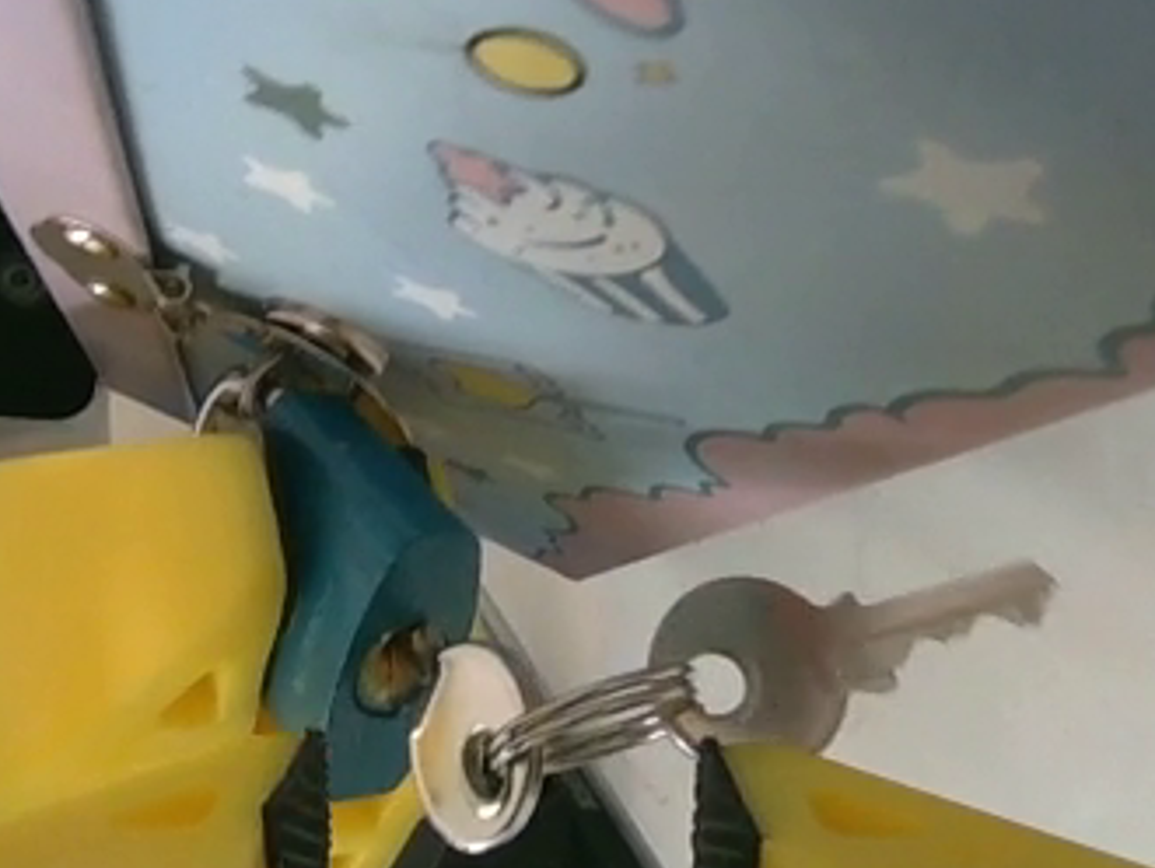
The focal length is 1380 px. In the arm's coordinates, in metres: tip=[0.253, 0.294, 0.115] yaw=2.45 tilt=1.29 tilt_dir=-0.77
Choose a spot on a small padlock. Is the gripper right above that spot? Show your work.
Small padlock: pixel (379, 558)
Spot straight below the gripper: (518, 802)
Gap right in the image ≈ -0.015 m
Gap up in the image ≈ 0.011 m
Image right, in the arm's axes = (cos(yaw), sin(yaw)) = (cos(2.45), sin(2.45)) = (-0.770, 0.638)
Image up, in the arm's axes = (-sin(yaw), cos(yaw)) = (-0.638, -0.770)
Move = gap right * image right + gap up * image up = -0.015 * (-0.770, 0.638) + 0.011 * (-0.638, -0.770) = (0.005, -0.018) m
Target = tip + move = (0.253, 0.294) + (0.005, -0.018) = (0.258, 0.276) m
Length of the move = sqrt(0.005^2 + (-0.018)^2) = 0.019 m
Lined up (within 0.02 m)? 0.019 < 0.02, so yes
